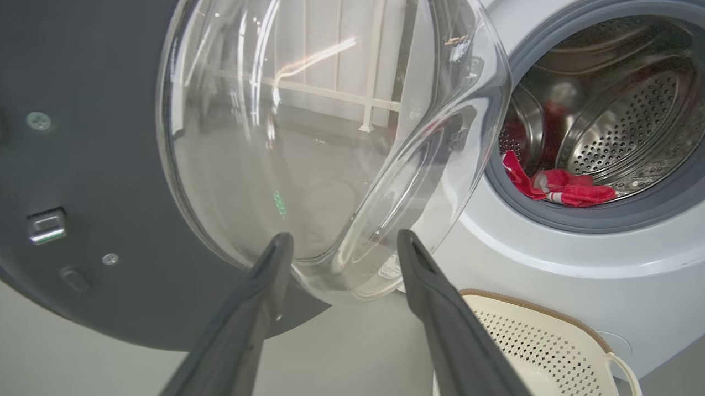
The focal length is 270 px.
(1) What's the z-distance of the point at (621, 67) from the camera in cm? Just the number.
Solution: 51.3
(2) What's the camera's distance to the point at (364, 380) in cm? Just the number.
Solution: 46.3
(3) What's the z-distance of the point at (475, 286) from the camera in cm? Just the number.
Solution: 51.5
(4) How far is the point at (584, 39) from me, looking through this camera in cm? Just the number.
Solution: 49.6
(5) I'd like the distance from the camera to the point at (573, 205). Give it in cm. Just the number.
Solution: 44.9
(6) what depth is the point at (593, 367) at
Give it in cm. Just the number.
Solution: 43.6
